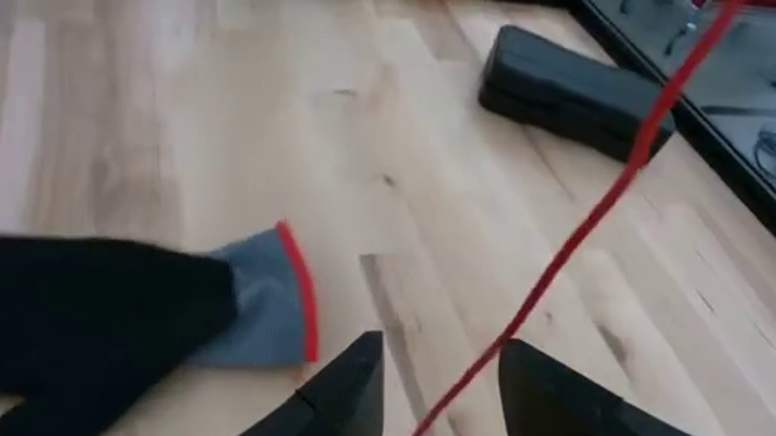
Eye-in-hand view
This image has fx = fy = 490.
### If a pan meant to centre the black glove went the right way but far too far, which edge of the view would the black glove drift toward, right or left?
right

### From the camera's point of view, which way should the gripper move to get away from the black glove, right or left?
right

